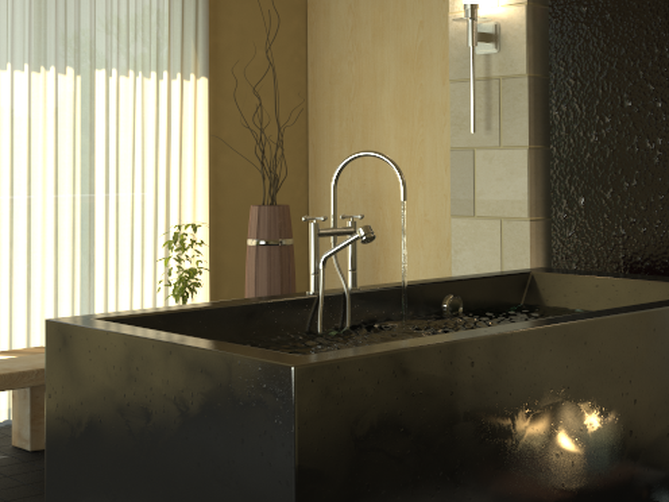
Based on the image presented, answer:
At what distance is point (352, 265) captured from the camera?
3.92 metres

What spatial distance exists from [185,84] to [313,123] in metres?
0.85

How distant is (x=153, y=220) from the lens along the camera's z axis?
5.93 meters

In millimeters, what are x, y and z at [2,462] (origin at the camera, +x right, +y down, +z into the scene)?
(-1329, 845, 4787)

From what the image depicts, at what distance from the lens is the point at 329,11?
6.41 meters

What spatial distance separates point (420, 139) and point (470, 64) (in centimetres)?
90

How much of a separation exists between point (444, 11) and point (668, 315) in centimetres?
277

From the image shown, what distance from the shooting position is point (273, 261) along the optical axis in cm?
548

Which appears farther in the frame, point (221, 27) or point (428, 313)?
point (221, 27)

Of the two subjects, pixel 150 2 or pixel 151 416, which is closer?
pixel 151 416

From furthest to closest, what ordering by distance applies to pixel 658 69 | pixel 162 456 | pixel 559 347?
pixel 658 69, pixel 559 347, pixel 162 456

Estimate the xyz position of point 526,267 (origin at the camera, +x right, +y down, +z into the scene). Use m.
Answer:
(0.82, 0.07, 5.05)

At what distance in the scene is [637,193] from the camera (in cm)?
463

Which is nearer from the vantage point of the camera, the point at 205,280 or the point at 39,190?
the point at 39,190

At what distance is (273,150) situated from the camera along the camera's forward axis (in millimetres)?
6443

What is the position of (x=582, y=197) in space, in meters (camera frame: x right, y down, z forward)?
(1.00, -0.21, 4.83)

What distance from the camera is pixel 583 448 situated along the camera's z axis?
10.2ft

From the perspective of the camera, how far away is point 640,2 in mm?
4570

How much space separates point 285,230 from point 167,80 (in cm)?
104

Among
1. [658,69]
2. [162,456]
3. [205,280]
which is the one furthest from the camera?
[205,280]

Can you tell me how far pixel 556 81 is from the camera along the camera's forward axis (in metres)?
4.89

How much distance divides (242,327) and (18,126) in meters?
2.29

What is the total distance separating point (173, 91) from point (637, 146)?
94.5 inches
